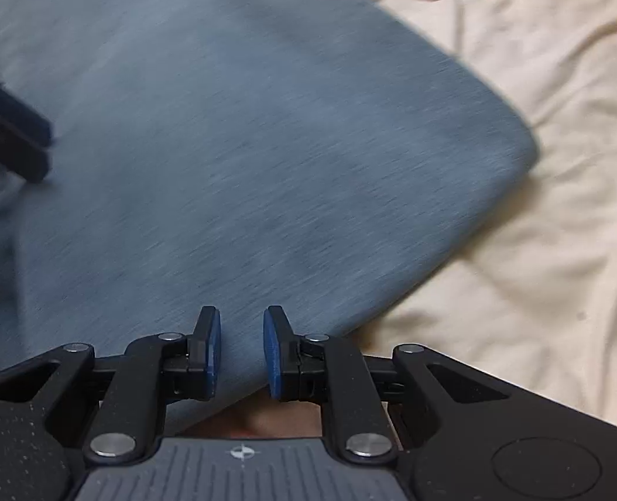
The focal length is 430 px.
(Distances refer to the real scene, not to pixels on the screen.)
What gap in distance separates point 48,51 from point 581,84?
38.7 cm

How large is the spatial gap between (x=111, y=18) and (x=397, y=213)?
0.240 metres

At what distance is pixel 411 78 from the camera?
232mm

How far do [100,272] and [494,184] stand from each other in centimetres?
19.4

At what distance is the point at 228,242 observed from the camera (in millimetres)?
199

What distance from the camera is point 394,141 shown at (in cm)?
22.0

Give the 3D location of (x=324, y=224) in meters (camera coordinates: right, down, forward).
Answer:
(0.007, -0.012, 0.207)

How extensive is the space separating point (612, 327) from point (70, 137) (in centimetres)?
32.0

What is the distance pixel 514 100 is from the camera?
0.255 metres

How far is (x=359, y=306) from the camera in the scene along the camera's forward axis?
189mm

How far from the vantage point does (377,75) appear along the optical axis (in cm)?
23.6

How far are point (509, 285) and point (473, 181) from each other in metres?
0.055

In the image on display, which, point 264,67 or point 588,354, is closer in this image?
point 588,354

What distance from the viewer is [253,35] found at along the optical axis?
25.5 centimetres

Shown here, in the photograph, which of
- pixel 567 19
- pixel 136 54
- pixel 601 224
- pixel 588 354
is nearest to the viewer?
pixel 588 354

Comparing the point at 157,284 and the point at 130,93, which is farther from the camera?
the point at 130,93

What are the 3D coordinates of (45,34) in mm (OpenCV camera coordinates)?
(-188, -156, 248)

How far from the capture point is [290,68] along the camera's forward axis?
246 millimetres

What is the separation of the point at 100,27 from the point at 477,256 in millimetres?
284

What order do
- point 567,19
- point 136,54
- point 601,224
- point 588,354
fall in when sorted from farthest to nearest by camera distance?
point 567,19 → point 136,54 → point 601,224 → point 588,354

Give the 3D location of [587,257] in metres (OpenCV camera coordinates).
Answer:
(0.156, 0.007, 0.208)

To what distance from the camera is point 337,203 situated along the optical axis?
0.212 m
